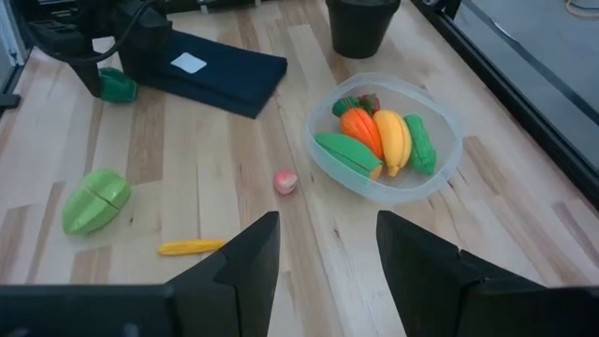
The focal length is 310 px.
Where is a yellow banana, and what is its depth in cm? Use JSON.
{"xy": [391, 125], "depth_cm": 37.0}
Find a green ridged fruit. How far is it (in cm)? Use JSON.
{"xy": [343, 148], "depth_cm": 34.2}
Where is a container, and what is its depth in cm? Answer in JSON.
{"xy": [404, 98], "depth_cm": 41.1}
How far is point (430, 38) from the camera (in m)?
0.550
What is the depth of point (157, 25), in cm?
36.8
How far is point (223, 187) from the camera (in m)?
0.371
